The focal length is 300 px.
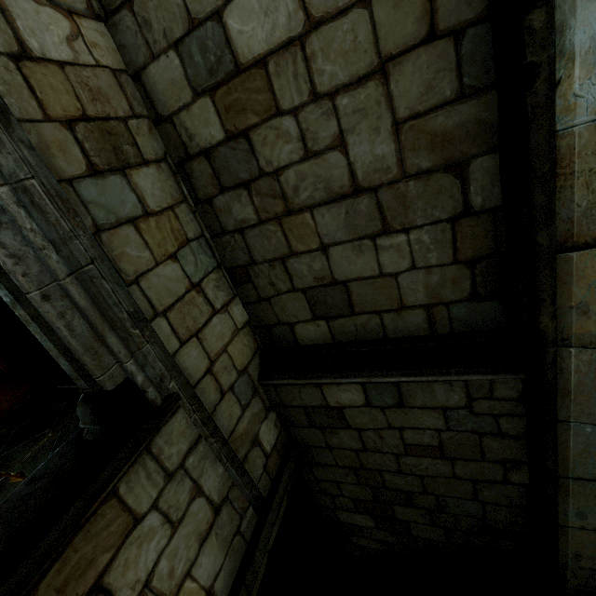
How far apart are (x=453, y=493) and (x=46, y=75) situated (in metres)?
5.13

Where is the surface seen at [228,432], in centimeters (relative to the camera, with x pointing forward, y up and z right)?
(290, -131, -68)

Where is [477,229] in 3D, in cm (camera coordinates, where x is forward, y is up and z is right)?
(224, 51, 135)

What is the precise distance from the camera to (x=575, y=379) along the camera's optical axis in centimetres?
173

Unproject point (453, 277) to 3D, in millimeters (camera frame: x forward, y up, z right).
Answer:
(2467, 166, 1291)

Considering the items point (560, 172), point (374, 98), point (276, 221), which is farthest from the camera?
point (276, 221)

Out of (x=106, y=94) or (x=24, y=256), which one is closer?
(x=24, y=256)

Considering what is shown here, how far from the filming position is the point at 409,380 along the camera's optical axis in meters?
2.69

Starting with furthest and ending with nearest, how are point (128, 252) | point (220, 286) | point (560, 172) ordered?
point (220, 286) > point (128, 252) > point (560, 172)

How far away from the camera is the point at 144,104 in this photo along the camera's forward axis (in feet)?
8.45

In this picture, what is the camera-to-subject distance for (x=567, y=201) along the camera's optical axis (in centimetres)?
136

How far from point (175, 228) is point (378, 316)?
2058mm

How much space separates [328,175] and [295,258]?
0.81m

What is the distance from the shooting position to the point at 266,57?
83.0 inches

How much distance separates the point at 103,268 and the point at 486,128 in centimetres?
268

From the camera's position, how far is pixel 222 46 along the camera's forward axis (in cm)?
216

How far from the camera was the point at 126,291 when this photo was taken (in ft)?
6.95

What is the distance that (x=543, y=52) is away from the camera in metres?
1.14

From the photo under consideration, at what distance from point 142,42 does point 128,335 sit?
228 centimetres

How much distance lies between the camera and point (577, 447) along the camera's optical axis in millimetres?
1935

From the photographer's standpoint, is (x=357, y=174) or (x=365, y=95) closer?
(x=365, y=95)

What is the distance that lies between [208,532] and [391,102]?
3615 mm

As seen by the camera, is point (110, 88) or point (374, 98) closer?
point (374, 98)
